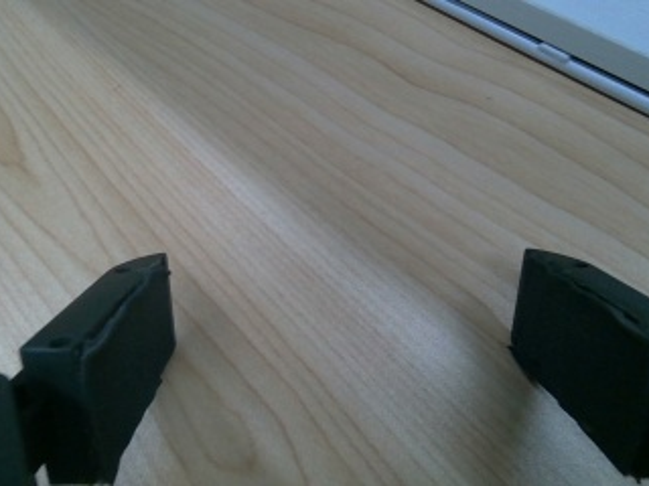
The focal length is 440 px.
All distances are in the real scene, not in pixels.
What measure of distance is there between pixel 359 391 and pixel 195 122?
92 millimetres

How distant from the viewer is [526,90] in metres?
0.14

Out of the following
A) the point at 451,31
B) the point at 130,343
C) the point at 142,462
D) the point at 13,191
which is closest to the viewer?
the point at 130,343

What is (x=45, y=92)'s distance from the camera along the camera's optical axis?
13.9cm

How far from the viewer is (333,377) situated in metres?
0.10

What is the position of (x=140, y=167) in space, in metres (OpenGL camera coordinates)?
(-0.053, 0.022, -0.125)

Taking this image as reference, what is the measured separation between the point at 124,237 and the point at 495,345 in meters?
0.10

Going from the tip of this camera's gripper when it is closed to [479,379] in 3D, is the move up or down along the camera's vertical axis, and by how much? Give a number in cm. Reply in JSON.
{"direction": "down", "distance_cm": 2.4}

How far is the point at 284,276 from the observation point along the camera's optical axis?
10.9 centimetres

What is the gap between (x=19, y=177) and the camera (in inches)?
4.78

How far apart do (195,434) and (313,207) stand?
6.2 centimetres

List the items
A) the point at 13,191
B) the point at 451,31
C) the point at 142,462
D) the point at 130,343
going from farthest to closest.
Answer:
the point at 451,31
the point at 13,191
the point at 142,462
the point at 130,343

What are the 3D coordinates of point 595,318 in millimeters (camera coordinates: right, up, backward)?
(41, -11, -68)

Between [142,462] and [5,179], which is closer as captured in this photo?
[142,462]

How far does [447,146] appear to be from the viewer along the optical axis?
132 millimetres

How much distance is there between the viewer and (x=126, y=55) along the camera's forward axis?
14.8 cm

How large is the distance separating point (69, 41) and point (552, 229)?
0.17 metres

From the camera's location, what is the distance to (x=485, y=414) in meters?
0.10

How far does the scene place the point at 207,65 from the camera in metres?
0.15

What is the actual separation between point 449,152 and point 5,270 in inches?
4.88

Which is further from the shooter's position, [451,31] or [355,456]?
[451,31]

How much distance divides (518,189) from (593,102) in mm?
47

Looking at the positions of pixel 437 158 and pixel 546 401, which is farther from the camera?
pixel 437 158

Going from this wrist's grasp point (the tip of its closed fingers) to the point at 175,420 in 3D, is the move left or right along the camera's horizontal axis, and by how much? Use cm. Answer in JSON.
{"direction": "left", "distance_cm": 3.5}

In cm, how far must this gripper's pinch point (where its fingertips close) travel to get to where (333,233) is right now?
0.9

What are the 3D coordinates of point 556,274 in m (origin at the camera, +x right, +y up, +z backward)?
(0.039, -0.005, -0.076)

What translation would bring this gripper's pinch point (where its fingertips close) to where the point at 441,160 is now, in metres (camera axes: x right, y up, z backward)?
(0.030, 0.030, -0.016)
